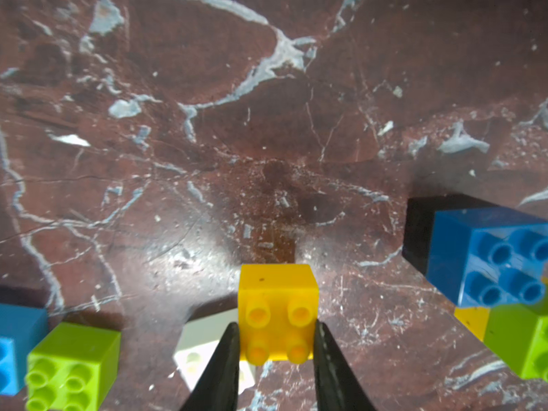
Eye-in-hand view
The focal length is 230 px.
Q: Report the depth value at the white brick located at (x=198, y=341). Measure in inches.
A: I'd estimate 5 inches.
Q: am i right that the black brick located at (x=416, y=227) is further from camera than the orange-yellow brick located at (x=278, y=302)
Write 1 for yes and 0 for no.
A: 1
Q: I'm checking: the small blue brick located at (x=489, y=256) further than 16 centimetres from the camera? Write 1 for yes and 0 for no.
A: 0
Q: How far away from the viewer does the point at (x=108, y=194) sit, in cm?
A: I'd estimate 11 centimetres.
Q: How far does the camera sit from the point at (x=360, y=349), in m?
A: The camera is 0.14 metres from the point at (x=360, y=349).
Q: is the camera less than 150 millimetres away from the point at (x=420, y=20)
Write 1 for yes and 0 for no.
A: 1
